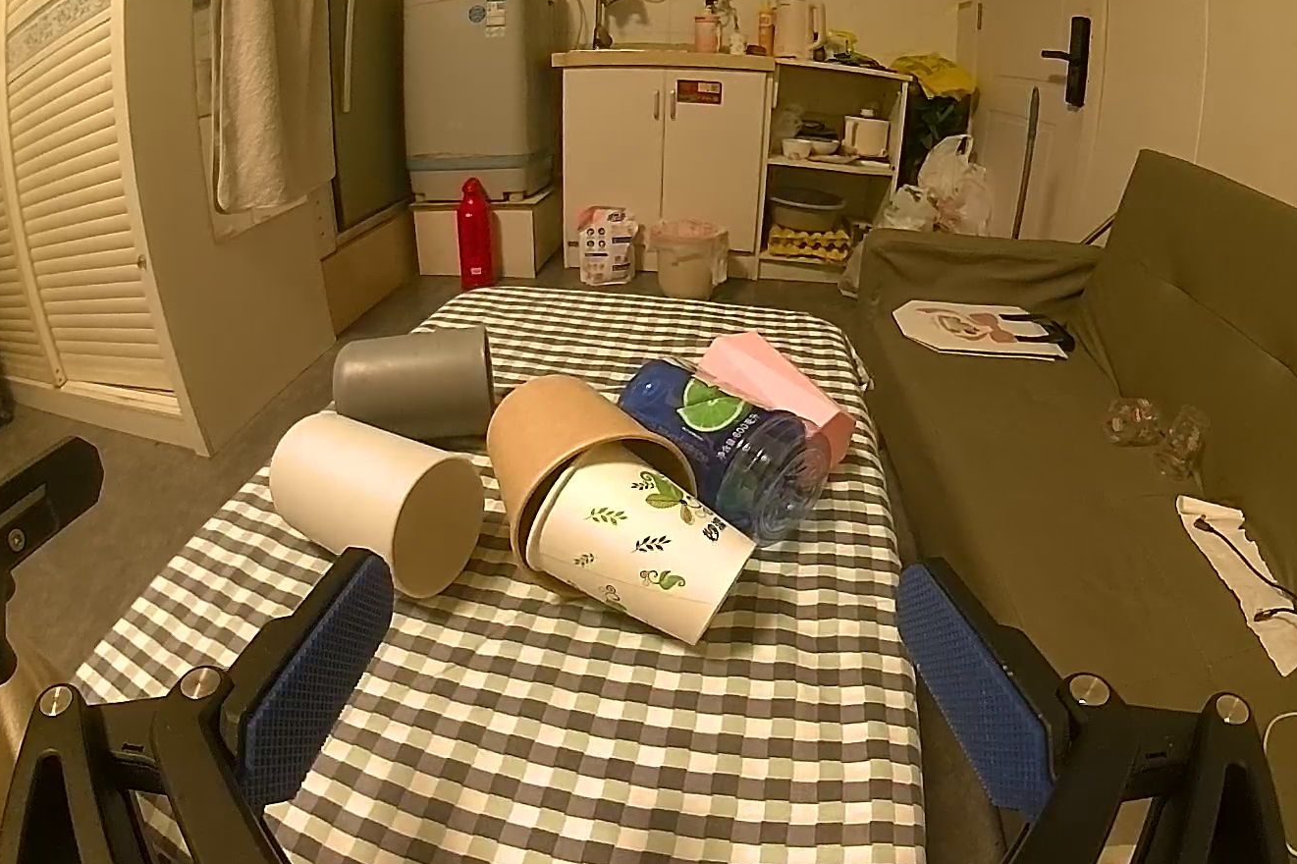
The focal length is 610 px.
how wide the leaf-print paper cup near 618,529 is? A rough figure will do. 0.06 m
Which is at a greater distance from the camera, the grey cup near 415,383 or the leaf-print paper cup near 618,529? The grey cup
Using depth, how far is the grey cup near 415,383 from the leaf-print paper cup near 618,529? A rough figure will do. 0.18 m
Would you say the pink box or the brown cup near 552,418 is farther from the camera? The pink box
